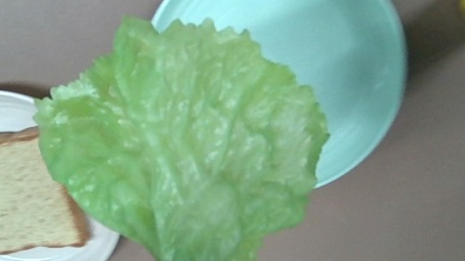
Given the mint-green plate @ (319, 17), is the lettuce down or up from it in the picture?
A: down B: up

A

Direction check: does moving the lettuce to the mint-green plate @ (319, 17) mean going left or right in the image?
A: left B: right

B

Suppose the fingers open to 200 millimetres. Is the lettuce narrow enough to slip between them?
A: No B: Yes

B

